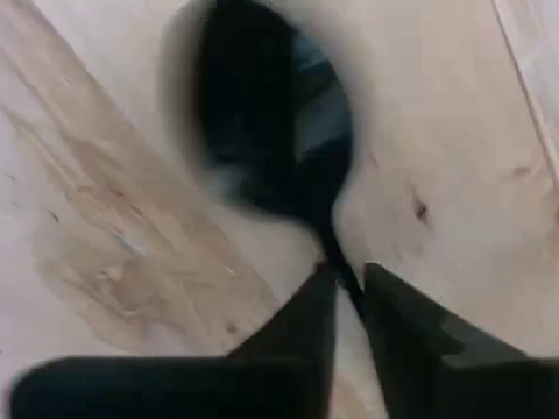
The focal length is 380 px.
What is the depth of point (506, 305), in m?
0.13
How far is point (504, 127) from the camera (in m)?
0.11
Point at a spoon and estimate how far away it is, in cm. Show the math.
Position in the image: (269, 97)
Opposite edges: (207, 162), (350, 153)
Span in pixels = √((350 - 207)² + (162 - 153)²) = 143 px
Actual span ≈ 3.6 cm
Distance = focal length × actual span / span in pixels = 380 × 3.6 / 143 = 9.6 cm
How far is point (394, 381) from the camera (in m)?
0.08
